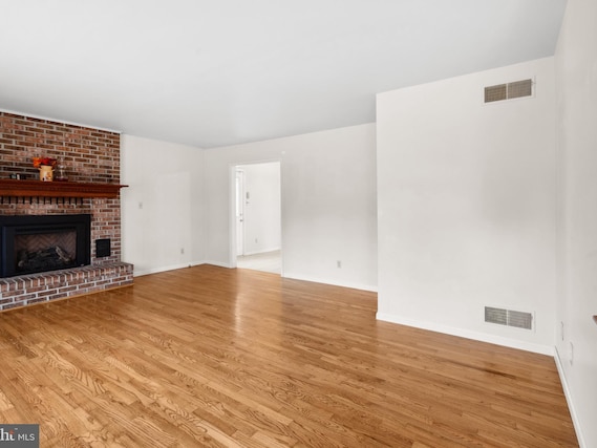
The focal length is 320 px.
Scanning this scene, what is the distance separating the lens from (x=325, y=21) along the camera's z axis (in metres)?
2.11

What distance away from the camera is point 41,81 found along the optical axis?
3090 mm

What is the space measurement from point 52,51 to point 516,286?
4.17 m

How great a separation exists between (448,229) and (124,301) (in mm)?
3904

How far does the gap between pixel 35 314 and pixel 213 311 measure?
6.52 feet

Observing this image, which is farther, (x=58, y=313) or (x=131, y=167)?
(x=131, y=167)

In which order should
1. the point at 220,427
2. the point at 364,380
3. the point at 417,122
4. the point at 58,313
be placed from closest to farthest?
the point at 220,427, the point at 364,380, the point at 417,122, the point at 58,313

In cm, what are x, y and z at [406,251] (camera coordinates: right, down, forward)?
(109, 27, 324)

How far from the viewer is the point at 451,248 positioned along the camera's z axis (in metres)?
2.99

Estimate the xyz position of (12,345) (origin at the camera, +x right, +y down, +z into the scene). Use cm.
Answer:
(-248, 106, 283)

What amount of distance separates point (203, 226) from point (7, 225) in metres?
3.16

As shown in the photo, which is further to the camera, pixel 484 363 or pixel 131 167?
pixel 131 167

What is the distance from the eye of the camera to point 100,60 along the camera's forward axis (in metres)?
2.65

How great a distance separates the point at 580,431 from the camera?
164 cm

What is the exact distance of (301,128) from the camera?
4937 mm

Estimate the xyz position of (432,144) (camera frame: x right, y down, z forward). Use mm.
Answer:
(1279, -758, 3059)

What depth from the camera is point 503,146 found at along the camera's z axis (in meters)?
2.74

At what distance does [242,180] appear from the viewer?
7.97m

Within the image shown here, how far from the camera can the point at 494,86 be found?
2.78 meters

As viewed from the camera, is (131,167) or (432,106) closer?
(432,106)

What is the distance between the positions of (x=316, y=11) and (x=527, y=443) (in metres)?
2.68

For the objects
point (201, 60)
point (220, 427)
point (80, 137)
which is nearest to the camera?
point (220, 427)

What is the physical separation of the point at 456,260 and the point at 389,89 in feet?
5.96
